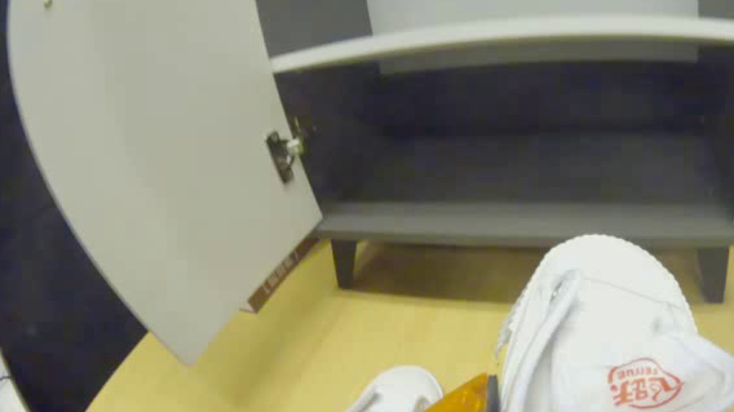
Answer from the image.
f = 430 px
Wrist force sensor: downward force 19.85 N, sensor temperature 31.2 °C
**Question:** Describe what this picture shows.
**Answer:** A pair of white shoes and an orange gripper tip are in front of a low grey cabinet with its white door open, on a pale yellow surface.

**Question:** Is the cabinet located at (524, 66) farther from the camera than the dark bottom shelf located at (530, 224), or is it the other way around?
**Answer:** I think the cabinet.

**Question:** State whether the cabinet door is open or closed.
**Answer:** Open

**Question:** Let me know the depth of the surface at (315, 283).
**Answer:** The surface at (315, 283) sits about 0.602 m away.

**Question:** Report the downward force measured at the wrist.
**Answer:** 19.85 N

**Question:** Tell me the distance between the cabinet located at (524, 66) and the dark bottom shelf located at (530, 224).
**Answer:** Just about 0.329 m.

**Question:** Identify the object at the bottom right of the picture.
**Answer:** It is a white shoe with a red logo on it.

